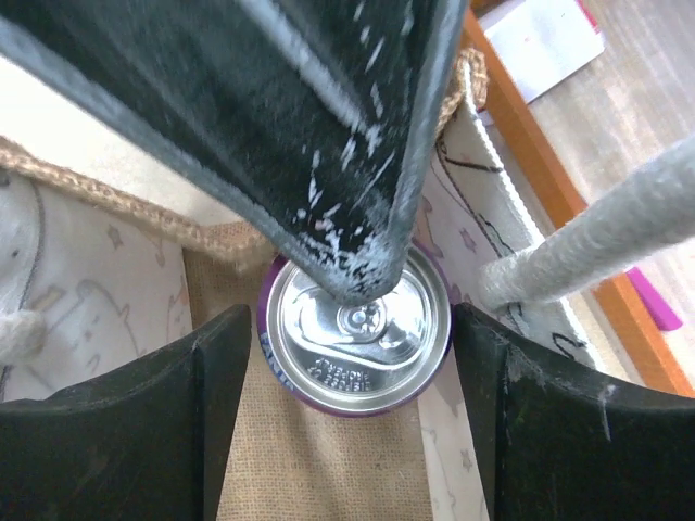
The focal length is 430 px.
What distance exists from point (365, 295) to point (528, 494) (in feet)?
0.17

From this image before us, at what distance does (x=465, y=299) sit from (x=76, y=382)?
4.96 inches

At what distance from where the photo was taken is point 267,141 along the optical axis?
61 mm

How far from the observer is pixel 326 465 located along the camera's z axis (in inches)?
9.02

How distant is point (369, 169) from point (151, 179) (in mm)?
215

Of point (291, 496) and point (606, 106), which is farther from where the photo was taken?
point (606, 106)

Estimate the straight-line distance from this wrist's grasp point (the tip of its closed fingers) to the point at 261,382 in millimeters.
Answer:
107

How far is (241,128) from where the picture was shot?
2.37 inches

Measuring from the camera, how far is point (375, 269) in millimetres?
77

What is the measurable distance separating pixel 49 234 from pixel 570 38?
0.27m

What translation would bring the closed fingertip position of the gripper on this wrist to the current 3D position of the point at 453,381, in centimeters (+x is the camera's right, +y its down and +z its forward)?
(4.2, 3.2, 2.6)

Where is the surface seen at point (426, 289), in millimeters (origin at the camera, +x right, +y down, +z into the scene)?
(21, 7, 124)

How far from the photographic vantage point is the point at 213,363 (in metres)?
0.11

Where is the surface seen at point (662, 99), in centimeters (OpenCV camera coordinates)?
(18.9, -10.2, 25.8)

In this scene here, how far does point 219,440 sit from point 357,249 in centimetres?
7.5

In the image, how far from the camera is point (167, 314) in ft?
0.65

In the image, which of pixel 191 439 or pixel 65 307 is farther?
pixel 65 307

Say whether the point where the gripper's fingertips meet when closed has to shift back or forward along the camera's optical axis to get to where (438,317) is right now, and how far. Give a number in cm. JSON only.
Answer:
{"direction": "back", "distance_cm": 2.5}

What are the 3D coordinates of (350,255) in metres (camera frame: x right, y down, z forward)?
(-0.001, -0.002, 0.075)

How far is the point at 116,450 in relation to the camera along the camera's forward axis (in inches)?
2.58

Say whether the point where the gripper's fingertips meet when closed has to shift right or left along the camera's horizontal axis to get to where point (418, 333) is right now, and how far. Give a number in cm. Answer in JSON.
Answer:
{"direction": "right", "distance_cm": 2.0}

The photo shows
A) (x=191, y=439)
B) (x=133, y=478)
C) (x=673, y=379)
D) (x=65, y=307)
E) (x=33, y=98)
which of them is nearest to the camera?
(x=133, y=478)

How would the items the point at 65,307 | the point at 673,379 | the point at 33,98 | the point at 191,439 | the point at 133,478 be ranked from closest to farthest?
the point at 133,478 → the point at 191,439 → the point at 65,307 → the point at 673,379 → the point at 33,98

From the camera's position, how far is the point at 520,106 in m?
0.22

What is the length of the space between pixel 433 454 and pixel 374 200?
0.19 meters

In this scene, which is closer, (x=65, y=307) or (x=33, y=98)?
(x=65, y=307)

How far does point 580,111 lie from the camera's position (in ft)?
0.83
